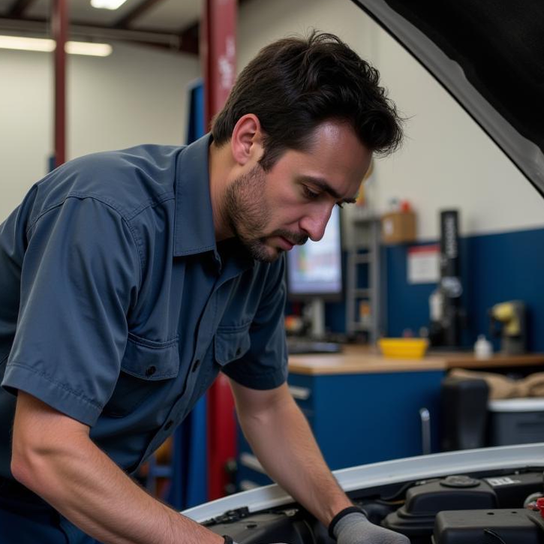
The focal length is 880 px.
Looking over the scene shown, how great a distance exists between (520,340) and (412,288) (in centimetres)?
162

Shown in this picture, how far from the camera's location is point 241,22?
1023 cm

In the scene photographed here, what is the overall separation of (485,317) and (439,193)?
41.2 inches

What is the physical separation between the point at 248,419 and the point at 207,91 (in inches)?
87.9

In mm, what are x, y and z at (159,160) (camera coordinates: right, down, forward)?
(-192, -189, 1500)

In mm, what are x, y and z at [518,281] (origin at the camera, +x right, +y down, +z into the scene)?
(1434, 53, 5141)

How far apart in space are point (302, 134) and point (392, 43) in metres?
5.80

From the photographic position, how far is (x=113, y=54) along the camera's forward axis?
11664 mm

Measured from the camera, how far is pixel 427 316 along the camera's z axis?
6079 millimetres

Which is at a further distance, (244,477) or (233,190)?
(244,477)

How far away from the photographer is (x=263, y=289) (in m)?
1.71

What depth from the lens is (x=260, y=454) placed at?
1706 millimetres

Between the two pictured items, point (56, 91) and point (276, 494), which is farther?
point (56, 91)

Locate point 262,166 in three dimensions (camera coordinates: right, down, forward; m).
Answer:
(-0.01, -0.17, 1.40)

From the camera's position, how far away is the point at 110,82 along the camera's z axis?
1165 cm

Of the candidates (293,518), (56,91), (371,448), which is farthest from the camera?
(56,91)

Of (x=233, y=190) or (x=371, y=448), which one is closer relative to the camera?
(x=233, y=190)

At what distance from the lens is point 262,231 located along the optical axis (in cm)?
143

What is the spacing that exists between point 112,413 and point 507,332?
3.61m

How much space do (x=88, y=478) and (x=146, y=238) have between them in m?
0.37

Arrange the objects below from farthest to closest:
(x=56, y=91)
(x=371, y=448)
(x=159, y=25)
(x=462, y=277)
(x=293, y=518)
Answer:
(x=159, y=25) → (x=56, y=91) → (x=462, y=277) → (x=371, y=448) → (x=293, y=518)

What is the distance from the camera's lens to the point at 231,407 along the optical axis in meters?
3.67

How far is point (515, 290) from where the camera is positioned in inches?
203
